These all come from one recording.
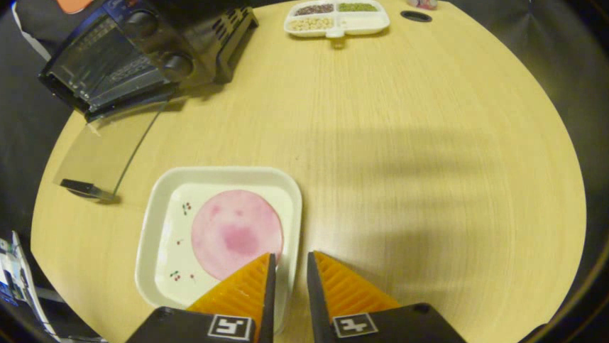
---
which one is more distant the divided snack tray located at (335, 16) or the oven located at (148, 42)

the divided snack tray

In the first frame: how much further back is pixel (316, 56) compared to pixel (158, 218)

7.0 centimeters

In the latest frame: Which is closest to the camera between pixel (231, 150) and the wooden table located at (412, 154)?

the wooden table located at (412, 154)

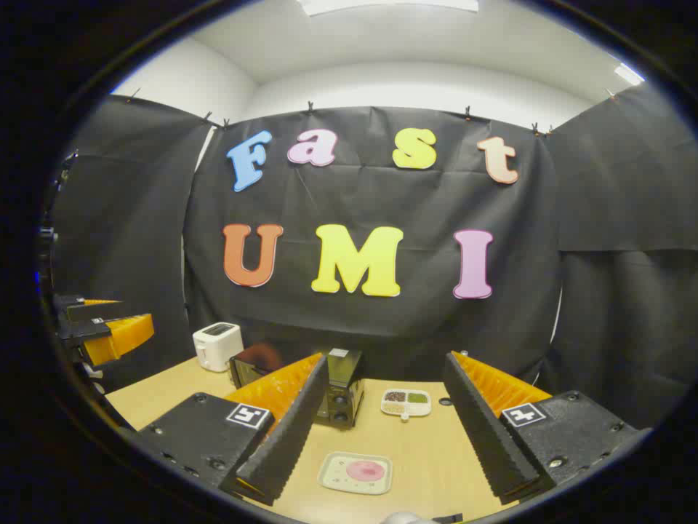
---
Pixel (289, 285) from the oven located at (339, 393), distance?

55.4 centimeters

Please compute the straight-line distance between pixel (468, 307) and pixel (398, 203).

57.4 centimeters

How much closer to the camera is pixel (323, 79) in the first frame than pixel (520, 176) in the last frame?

58.7 centimeters

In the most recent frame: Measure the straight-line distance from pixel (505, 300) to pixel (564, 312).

32.3 centimeters

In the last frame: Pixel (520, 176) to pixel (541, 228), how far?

30.4 centimeters

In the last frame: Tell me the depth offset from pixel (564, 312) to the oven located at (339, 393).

-18.7 centimeters

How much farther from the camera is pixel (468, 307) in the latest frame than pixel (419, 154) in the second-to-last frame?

67.2 centimeters

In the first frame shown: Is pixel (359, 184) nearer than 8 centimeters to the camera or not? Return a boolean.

false

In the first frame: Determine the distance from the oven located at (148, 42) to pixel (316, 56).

19.9 centimeters

